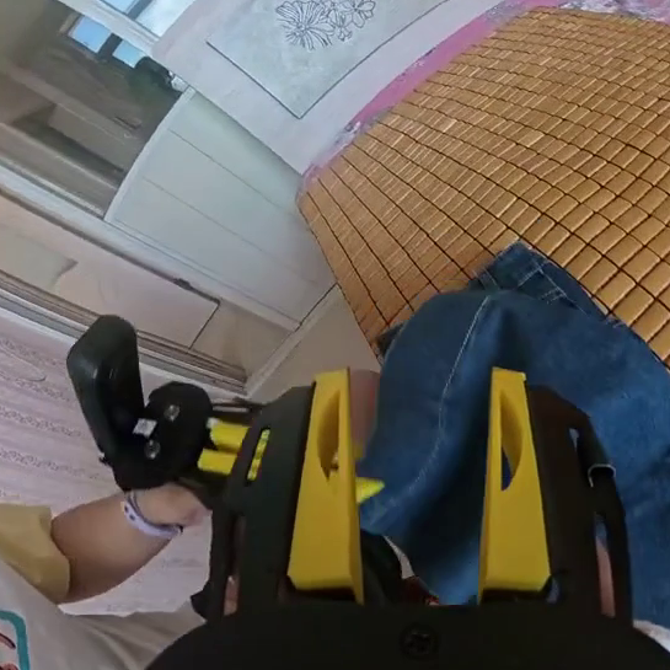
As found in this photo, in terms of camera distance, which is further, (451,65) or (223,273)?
(223,273)

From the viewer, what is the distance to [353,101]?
900 millimetres

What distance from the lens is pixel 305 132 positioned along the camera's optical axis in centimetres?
94.2

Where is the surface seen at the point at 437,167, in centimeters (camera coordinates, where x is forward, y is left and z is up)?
(54.9, -16.3, 29.6)

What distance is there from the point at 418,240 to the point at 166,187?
0.976 metres

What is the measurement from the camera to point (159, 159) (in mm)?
1002

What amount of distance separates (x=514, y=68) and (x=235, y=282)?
1213mm

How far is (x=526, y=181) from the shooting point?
399mm

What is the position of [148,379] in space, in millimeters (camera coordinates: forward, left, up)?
(1532, 888, -183)

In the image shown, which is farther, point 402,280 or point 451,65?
point 451,65

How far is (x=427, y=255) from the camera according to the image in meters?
0.477

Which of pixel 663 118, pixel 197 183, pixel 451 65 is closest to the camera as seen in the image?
pixel 663 118

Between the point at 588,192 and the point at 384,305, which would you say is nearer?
the point at 588,192

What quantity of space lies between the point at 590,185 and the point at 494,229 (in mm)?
139

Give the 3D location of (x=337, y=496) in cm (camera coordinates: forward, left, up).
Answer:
(7.3, 0.1, -3.6)

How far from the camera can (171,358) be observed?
1659 millimetres

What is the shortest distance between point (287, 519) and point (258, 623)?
0.084 ft

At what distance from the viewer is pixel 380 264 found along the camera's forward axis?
0.542 metres

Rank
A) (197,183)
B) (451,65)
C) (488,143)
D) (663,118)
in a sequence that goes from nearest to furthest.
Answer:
(663,118) → (488,143) → (451,65) → (197,183)

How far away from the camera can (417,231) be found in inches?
20.22

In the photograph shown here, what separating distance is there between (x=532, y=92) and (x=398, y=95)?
433 mm

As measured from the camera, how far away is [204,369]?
1764 millimetres

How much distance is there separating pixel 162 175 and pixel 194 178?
0.111m
